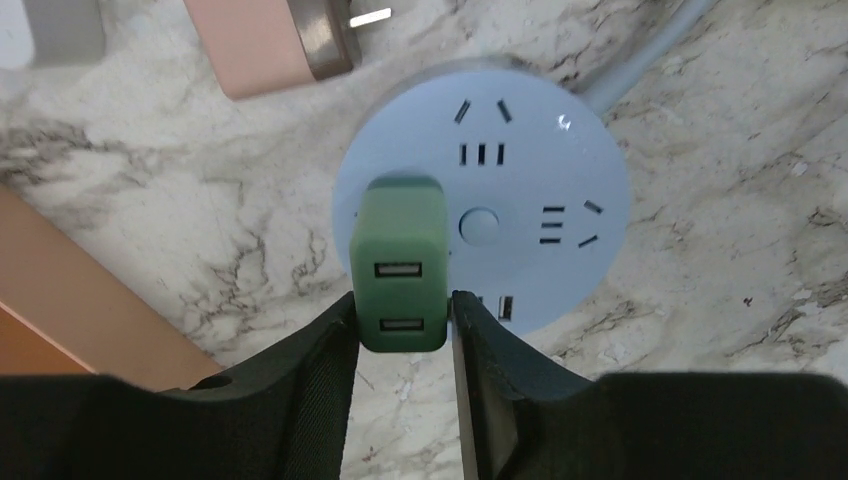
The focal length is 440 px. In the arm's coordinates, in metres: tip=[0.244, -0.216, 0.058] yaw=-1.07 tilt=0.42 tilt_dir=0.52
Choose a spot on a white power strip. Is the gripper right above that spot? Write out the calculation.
White power strip: pixel (51, 29)
Where the gripper would land: (406, 299)
Offset right in the picture: about -0.111 m
Offset up in the picture: about 0.084 m
Picture right, in the arm's axes = (cos(yaw), sin(yaw)) = (cos(-1.07), sin(-1.07)) = (0.480, -0.877)
Picture up, in the arm's axes = (-sin(yaw), cos(yaw)) = (0.877, 0.480)
Move = offset right * picture right + offset up * picture up = -0.111 * (0.480, -0.877) + 0.084 * (0.877, 0.480) = (0.020, 0.138) m
Goal = tip + move = (0.244, -0.216) + (0.020, 0.138) = (0.264, -0.078) m
Distance to move = sqrt(0.020^2 + 0.138^2) = 0.139 m
Lined up (within 0.02 m)? 0.139 >= 0.02, so no
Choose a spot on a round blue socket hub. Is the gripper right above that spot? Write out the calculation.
Round blue socket hub: pixel (478, 127)
Where the gripper would land: (406, 299)
Offset right in the picture: about 0.024 m
Offset up in the picture: about 0.056 m
Picture right, in the arm's axes = (cos(yaw), sin(yaw)) = (cos(-1.07), sin(-1.07)) = (0.480, -0.877)
Picture up, in the arm's axes = (-sin(yaw), cos(yaw)) = (0.877, 0.480)
Move = offset right * picture right + offset up * picture up = 0.024 * (0.480, -0.877) + 0.056 * (0.877, 0.480) = (0.061, 0.006) m
Goal = tip + move = (0.244, -0.216) + (0.061, 0.006) = (0.305, -0.210) m
Distance to move = sqrt(0.061^2 + 0.006^2) = 0.061 m
Lined up (within 0.02 m)? 0.061 >= 0.02, so no
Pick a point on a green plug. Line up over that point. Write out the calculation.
Green plug: pixel (398, 242)
Where the gripper would land: (406, 299)
Offset right in the picture: about -0.001 m
Offset up in the picture: about 0.034 m
Picture right, in the arm's axes = (cos(yaw), sin(yaw)) = (cos(-1.07), sin(-1.07)) = (0.480, -0.877)
Picture up, in the arm's axes = (-sin(yaw), cos(yaw)) = (0.877, 0.480)
Move = offset right * picture right + offset up * picture up = -0.001 * (0.480, -0.877) + 0.034 * (0.877, 0.480) = (0.029, 0.017) m
Goal = tip + move = (0.244, -0.216) + (0.029, 0.017) = (0.273, -0.199) m
Distance to move = sqrt(0.029^2 + 0.017^2) = 0.034 m
Already lined up (within 0.02 m)? 0.034 >= 0.02, so no
